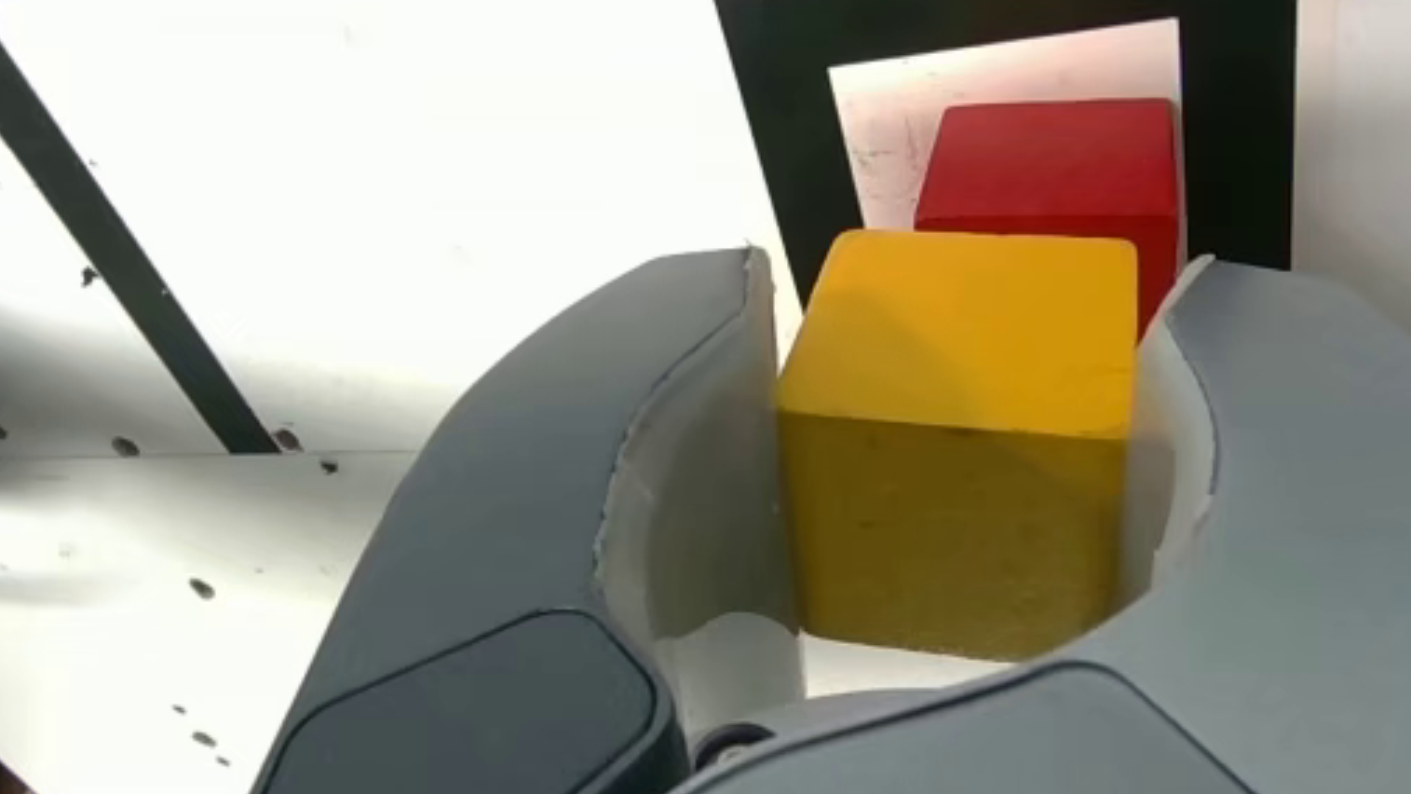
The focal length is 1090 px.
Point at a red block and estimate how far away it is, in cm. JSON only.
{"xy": [1074, 166], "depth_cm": 17.5}
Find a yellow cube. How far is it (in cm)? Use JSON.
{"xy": [956, 571], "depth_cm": 11.7}
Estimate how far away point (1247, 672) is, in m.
0.061
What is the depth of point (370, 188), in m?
0.247
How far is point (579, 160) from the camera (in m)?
0.228
